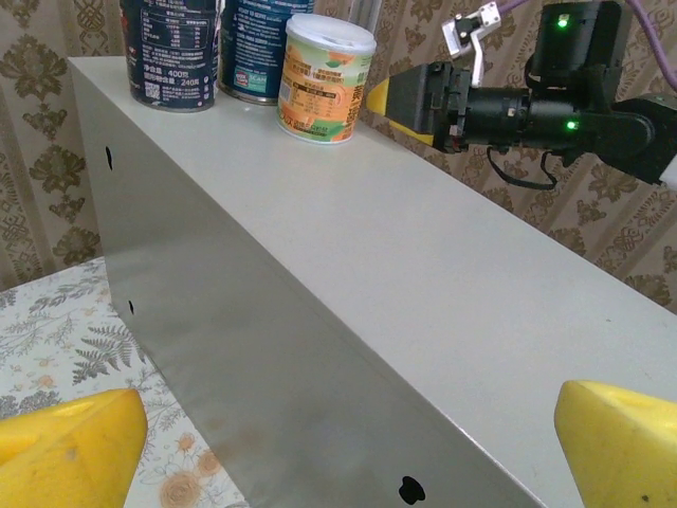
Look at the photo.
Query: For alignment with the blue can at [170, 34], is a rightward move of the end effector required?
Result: No.
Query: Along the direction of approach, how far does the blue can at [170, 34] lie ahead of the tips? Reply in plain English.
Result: The along-axis distance from the fingertips to the blue can at [170, 34] works out to 0.283 meters.
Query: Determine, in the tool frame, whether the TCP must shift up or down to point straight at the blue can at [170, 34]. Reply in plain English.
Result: In the tool frame, the vertical direction toward the blue can at [170, 34] is up.
